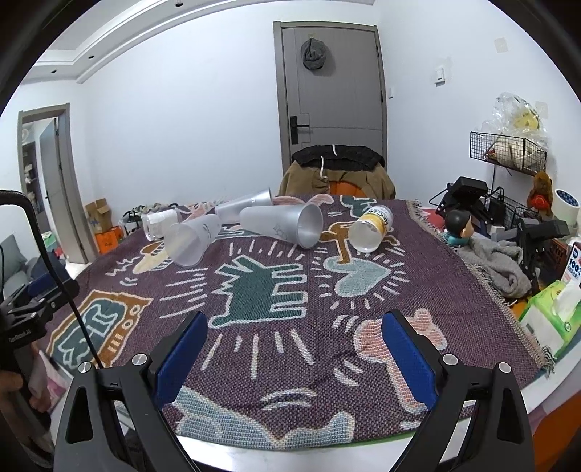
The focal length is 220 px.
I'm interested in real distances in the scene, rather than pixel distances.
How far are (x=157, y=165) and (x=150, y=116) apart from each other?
19.84 inches

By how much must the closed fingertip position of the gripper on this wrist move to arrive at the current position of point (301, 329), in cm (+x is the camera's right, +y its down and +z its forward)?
(0.7, 5.7, 12.3)

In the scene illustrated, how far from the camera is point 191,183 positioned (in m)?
1.83

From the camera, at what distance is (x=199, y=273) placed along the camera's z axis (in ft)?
1.23

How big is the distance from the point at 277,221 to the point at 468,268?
367 millimetres

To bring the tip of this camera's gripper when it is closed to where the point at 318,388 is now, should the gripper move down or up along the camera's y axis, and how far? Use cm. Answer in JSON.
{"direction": "down", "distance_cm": 9.6}

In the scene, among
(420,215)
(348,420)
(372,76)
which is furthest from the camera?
(372,76)

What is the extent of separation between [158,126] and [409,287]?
2.25 m

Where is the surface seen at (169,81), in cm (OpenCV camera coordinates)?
(-113.6, -152.8, 136.1)

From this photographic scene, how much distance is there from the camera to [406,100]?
1.12 m

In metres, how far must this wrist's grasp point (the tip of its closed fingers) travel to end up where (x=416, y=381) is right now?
0.08

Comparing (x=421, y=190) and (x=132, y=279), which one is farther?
(x=421, y=190)

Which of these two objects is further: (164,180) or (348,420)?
(164,180)

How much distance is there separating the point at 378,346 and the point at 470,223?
33.7 cm

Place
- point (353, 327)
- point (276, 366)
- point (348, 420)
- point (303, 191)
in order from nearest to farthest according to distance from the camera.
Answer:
point (348, 420)
point (276, 366)
point (353, 327)
point (303, 191)

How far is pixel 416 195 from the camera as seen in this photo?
126.0 centimetres

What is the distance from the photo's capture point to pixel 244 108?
1.54 m

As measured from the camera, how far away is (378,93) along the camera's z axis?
142.2 centimetres

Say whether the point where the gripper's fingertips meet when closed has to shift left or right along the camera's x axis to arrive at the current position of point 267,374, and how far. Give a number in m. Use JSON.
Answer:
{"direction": "left", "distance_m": 0.028}

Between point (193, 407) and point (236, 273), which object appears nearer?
point (193, 407)

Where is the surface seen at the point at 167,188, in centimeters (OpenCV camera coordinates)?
(-121.9, -58.6, 185.1)

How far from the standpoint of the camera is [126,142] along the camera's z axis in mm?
1605

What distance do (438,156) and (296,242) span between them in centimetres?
104.7

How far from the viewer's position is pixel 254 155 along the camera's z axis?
5.662 feet

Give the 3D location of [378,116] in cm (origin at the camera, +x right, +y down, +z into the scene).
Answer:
(70.6, -110.7, 152.5)

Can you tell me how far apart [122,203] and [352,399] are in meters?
2.70

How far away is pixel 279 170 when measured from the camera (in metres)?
1.79
